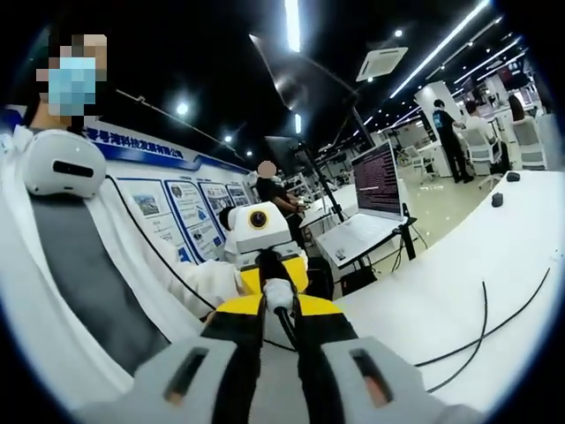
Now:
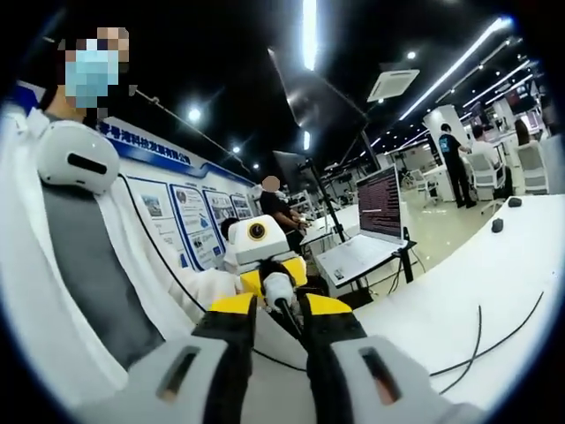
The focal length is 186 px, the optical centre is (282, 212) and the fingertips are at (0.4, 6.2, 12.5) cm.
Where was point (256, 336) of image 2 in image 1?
[265, 332]
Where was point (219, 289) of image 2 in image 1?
[219, 281]
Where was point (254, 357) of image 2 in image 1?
[264, 353]
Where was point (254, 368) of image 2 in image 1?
[262, 369]
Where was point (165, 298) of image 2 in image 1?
[164, 295]
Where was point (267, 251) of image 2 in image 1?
[268, 240]
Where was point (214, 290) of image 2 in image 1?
[213, 282]
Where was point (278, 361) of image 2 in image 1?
[287, 348]
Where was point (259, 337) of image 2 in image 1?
[267, 328]
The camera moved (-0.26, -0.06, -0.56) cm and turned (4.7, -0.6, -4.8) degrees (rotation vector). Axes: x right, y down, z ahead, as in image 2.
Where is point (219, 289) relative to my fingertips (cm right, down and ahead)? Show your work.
In image 1: (219, 281)
Lens distortion: small
With the camera's turn undone = (219, 281) rotated by (-4.7, 0.6, 4.8) degrees = (213, 293)
Parallax in x = 213 - 219 = -6 px, too small to triangulate
Estimated depth ≈ 33.6 cm
Right of the camera ≈ -12.6 cm
Down from the camera ≈ 15.3 cm
From the fingertips = (right, down, depth) - fingertips = (-12.6, 15.3, 33.6) - (0.4, 6.2, 12.5) = (-13.0, 9.1, 21.1) cm
If I closed now, would that point be between the fingertips? no
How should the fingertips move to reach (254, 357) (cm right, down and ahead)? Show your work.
In image 1: (264, 353)
Lens distortion: too large to triangulate
Estimated depth ≈ 25.4 cm
Right of the camera ≈ -4.9 cm
Down from the camera ≈ 25.6 cm
From the fingertips = (right, down, depth) - fingertips = (-4.9, 25.6, 25.4) - (0.4, 6.2, 12.5) = (-5.3, 19.4, 12.9) cm
If I closed now, would that point be between the fingertips? no
